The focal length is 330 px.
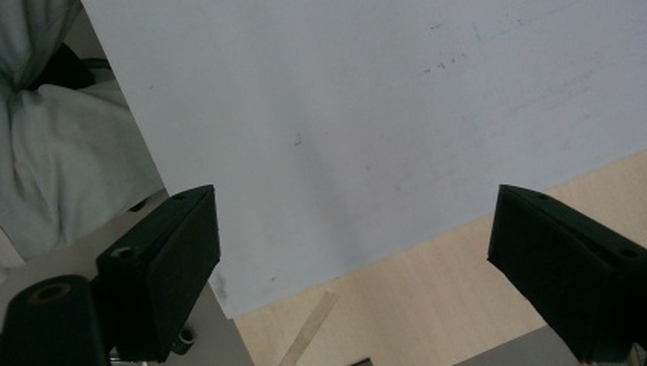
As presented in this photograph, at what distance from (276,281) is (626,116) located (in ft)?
0.963

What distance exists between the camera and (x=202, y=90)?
0.756 feet

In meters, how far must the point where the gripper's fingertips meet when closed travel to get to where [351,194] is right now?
0.132

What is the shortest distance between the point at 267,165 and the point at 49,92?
30.7 cm

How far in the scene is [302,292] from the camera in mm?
267

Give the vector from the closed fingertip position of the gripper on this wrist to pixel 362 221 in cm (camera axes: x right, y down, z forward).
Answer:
(2.0, 2.3, 13.4)

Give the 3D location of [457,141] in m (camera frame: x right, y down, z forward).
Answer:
(0.099, -0.031, 0.245)

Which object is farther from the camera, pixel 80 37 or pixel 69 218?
pixel 80 37

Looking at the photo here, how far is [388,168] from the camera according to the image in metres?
0.244

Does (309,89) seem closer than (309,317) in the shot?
Yes

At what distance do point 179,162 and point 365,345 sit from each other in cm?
20.6

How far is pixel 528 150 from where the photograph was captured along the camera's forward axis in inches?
9.82

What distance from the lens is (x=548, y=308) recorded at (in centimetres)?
7.7

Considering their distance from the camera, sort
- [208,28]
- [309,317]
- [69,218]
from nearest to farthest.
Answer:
[208,28] → [309,317] → [69,218]

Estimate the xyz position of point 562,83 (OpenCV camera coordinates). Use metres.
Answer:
(0.179, -0.075, 0.246)

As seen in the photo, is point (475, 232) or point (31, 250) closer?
point (475, 232)

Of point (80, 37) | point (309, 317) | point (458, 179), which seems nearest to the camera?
point (458, 179)

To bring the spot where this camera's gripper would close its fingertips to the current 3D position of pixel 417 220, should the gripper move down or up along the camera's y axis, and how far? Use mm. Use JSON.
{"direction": "down", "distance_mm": 22}

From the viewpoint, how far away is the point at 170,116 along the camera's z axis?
0.757ft

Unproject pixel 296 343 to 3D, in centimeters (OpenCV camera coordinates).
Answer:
(-2.1, 13.2, 27.0)

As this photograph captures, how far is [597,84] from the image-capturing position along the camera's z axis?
0.248 metres

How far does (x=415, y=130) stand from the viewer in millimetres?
242

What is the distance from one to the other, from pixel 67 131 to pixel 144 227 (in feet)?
1.156

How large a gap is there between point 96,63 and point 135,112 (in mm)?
573

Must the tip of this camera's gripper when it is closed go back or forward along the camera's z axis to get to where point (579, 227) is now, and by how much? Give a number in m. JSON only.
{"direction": "back", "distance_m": 0.041}

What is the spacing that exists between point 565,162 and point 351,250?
0.581ft

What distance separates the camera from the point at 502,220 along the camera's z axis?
9.2 cm
